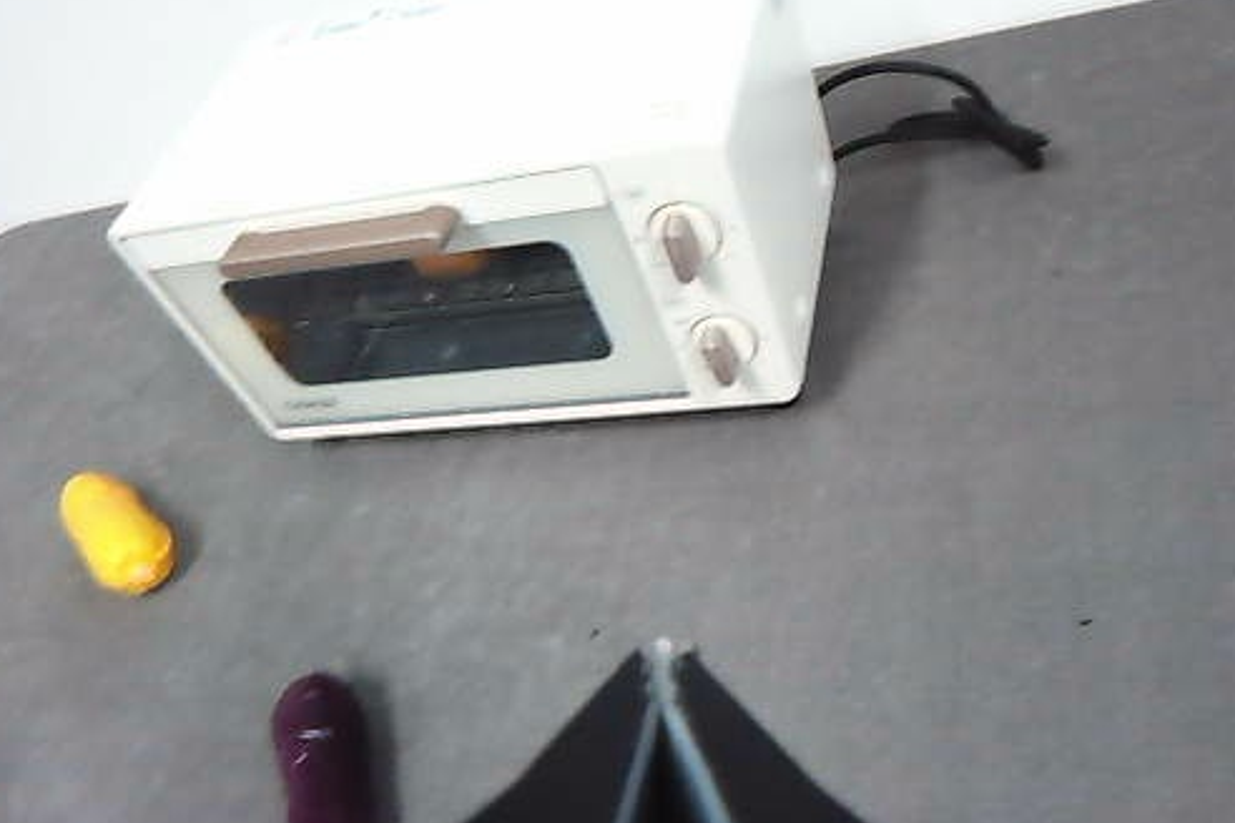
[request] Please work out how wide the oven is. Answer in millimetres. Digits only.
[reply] 252
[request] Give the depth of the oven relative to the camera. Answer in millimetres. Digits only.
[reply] 563
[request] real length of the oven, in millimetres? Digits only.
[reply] 404
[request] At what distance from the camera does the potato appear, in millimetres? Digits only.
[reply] 602
